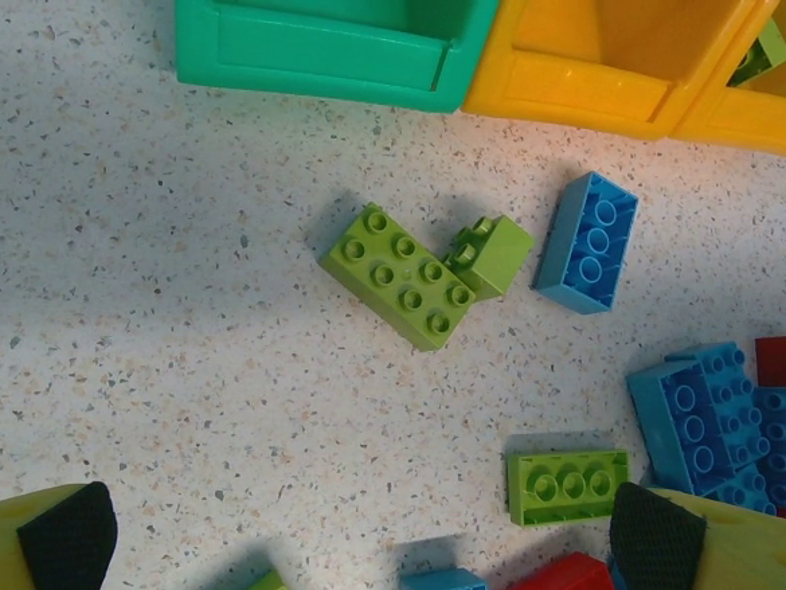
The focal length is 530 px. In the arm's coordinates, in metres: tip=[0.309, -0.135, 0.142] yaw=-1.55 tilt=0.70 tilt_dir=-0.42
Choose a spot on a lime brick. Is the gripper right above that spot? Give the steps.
Lime brick: pixel (399, 276)
Where the gripper would land: (257, 449)
Offset right in the image ≈ 0.055 m
Offset up in the image ≈ 0.073 m
Image right, in the arm's axes = (cos(yaw), sin(yaw)) = (cos(-1.55), sin(-1.55)) = (0.021, -1.000)
Image up, in the arm's axes = (-sin(yaw), cos(yaw)) = (1.000, 0.021)
Move = offset right · image right + offset up · image up = 0.055 · (0.021, -1.000) + 0.073 · (1.000, 0.021) = (0.074, -0.053) m
Goal = tip + move = (0.309, -0.135) + (0.074, -0.053) = (0.383, -0.188) m
Distance to move = √(0.074² + (-0.053)²) = 0.091 m
Lined up (within 0.02 m)? 0.091 ≥ 0.02, so no
